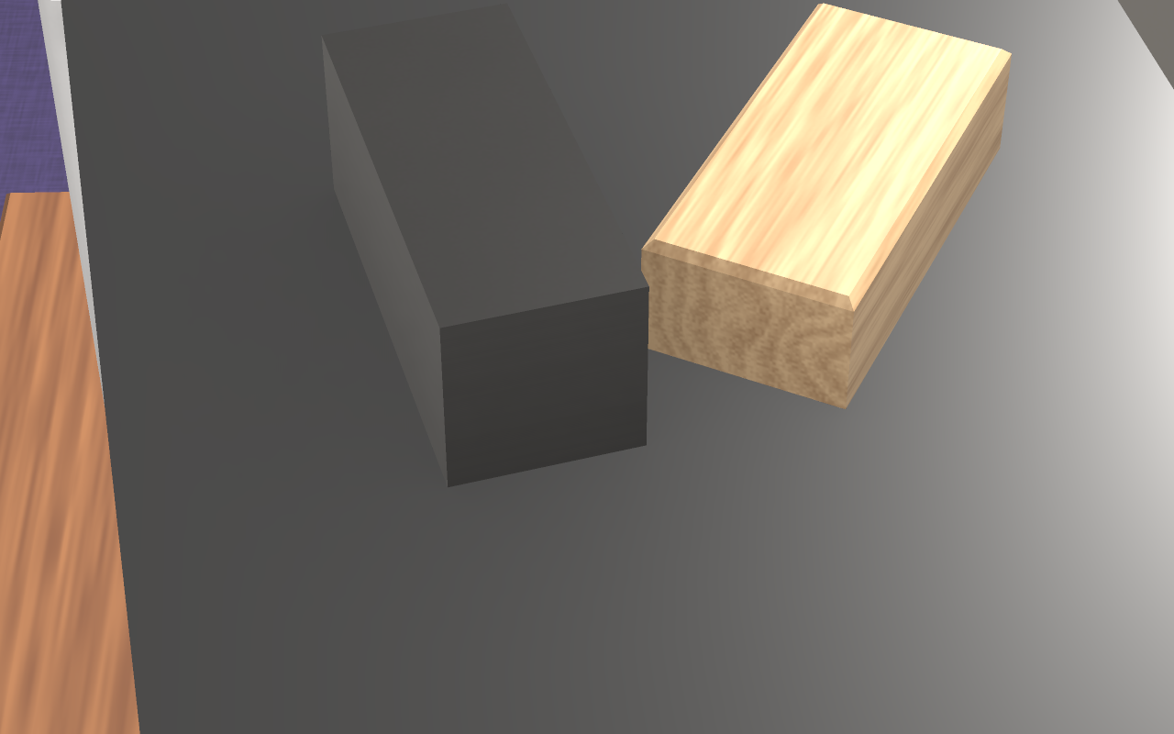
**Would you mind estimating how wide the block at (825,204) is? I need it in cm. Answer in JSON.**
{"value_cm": 4.0}

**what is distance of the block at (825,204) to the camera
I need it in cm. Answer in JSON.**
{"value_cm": 41.8}

